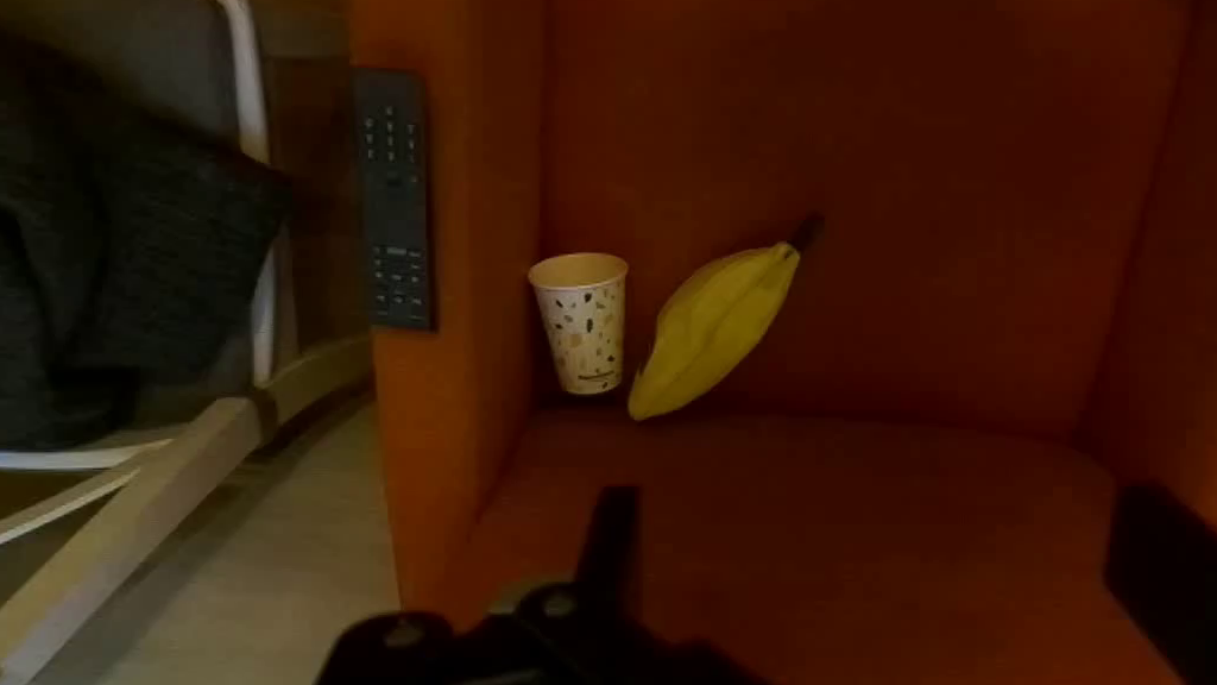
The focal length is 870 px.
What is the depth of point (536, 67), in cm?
72.6
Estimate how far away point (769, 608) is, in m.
0.634
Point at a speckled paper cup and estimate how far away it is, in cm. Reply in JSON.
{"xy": [585, 328], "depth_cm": 77.1}
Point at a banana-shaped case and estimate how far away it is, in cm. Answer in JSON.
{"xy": [714, 332], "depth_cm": 77.1}
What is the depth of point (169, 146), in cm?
74.2
